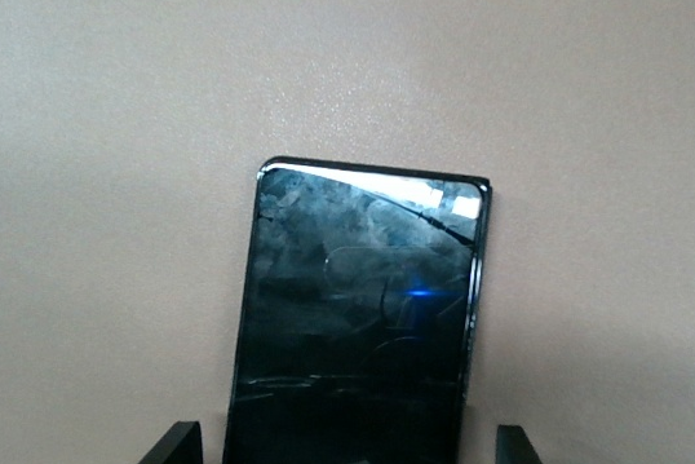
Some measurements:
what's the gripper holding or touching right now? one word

Nothing

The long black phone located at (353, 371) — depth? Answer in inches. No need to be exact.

6 inches.

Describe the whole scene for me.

A dark, glossy phone-like slab with smudges and reflections on its face lies on a plain beige-tan surface. A small blue glow shows on its right side, and it runs out of view at the bottom. The tips of two dark gripper fingers poke in at the bottom edge, one on each side of it.

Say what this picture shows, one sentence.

A shiny black phone-like device on a beige surface, with two dark gripper fingertips at the bottom of the view.

